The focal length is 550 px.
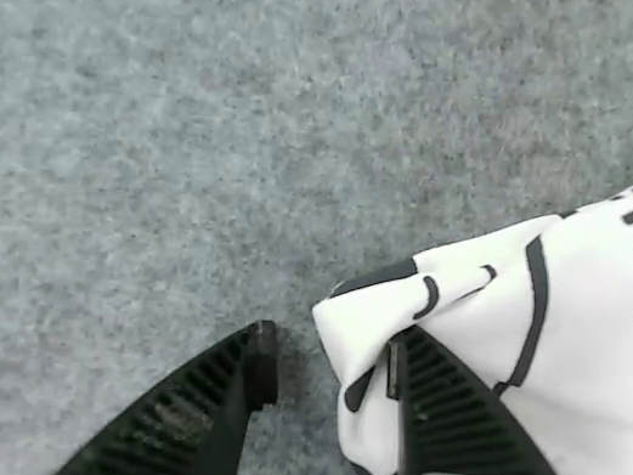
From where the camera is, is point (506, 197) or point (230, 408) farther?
point (506, 197)

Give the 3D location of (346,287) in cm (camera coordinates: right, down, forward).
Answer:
(0.7, 1.1, 12.4)

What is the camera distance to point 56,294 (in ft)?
0.388

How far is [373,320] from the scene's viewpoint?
11.6cm

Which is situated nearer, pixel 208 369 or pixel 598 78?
pixel 208 369

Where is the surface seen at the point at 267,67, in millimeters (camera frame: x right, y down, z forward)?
(-11, -38, 124)

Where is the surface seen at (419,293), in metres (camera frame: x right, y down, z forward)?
(0.022, 0.012, 0.117)

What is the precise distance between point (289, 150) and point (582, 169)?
70 millimetres

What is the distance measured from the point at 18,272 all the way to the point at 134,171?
3.3cm

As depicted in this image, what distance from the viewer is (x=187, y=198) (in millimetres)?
122

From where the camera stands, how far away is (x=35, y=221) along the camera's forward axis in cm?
11.8

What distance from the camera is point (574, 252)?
11.4 cm

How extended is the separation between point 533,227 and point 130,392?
9.7 cm

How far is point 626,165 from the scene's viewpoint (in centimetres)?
13.6

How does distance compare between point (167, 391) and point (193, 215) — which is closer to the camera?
point (167, 391)

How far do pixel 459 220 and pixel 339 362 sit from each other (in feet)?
0.145

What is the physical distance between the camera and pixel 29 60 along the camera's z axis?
0.117 m

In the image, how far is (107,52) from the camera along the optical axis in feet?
0.389

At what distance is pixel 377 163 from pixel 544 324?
0.050 metres

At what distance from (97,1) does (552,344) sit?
0.397 ft

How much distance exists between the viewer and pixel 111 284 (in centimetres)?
12.0
